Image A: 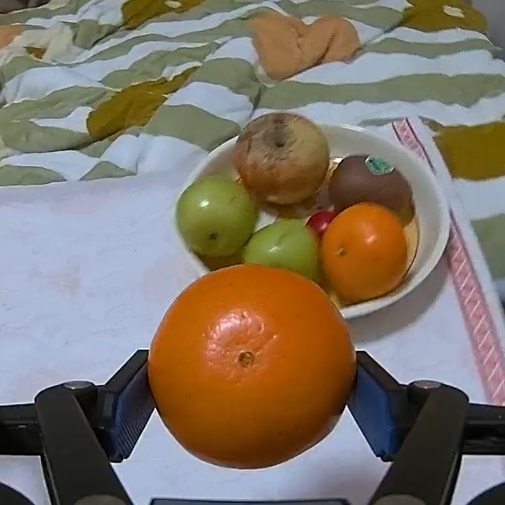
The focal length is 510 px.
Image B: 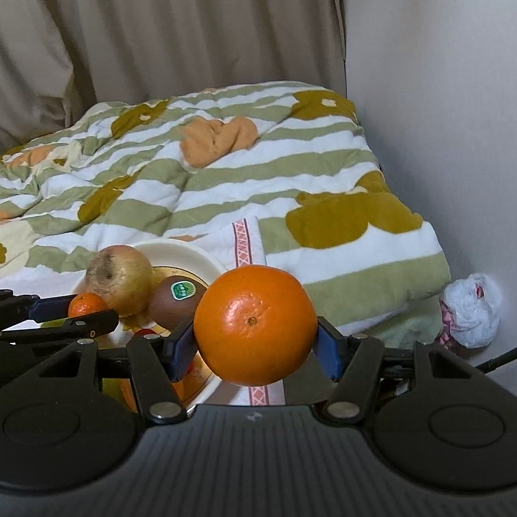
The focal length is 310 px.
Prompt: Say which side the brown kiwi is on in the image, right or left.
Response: left

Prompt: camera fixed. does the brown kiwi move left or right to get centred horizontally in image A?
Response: left

